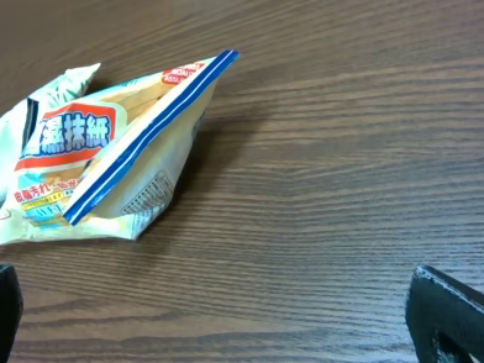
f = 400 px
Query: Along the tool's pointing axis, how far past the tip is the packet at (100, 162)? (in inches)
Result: 5.1 in.
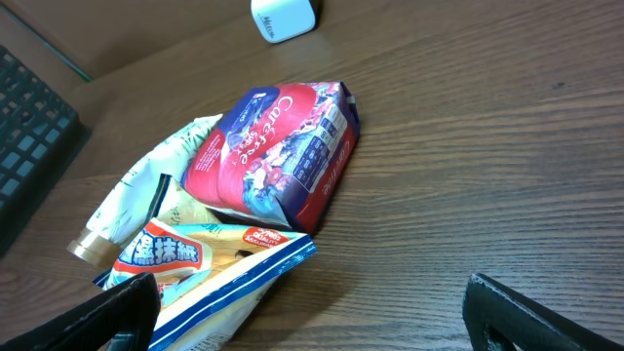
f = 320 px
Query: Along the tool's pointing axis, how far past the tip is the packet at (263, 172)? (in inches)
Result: 5.5 in.
